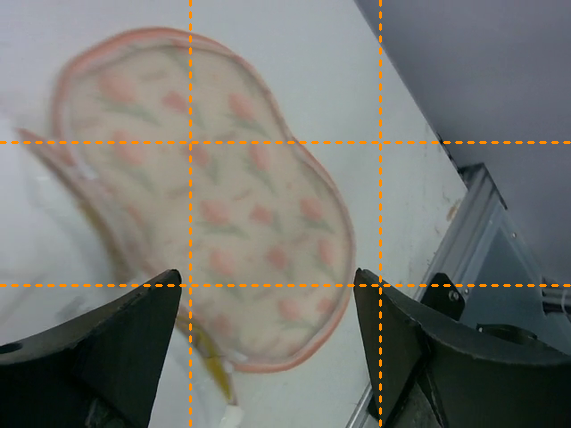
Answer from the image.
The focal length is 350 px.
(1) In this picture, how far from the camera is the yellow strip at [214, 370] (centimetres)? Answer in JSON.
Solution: {"estimate_cm": 25.0}
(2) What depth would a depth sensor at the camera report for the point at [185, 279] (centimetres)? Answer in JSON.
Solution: {"estimate_cm": 27.8}
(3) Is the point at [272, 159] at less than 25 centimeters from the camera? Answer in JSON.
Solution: {"estimate": false}
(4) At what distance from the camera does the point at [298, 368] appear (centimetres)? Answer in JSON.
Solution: {"estimate_cm": 33.1}
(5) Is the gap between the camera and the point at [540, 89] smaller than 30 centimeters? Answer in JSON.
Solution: {"estimate": false}
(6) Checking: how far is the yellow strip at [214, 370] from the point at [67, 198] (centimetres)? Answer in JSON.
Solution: {"estimate_cm": 15.9}
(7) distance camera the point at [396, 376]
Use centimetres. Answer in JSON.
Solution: {"estimate_cm": 9.7}
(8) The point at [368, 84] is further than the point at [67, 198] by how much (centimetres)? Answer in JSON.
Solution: {"estimate_cm": 17.4}
